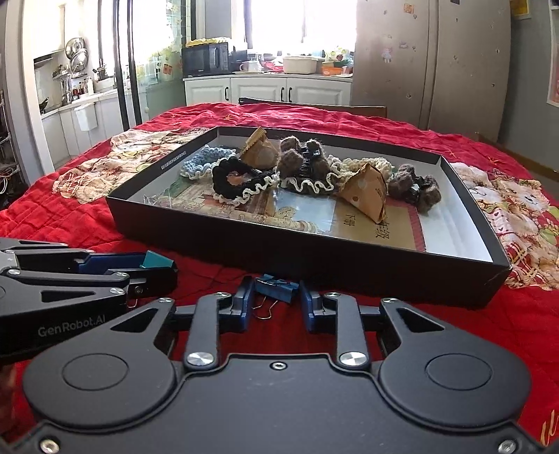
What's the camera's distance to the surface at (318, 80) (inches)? ~61.7 in.
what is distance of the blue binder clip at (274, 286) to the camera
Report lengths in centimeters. ~15.5 cm.
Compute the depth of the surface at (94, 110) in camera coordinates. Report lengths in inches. ~82.4 in.
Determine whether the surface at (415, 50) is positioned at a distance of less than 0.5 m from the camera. No.
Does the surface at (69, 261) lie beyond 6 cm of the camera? Yes.
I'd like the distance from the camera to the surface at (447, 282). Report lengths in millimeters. ~134 mm.
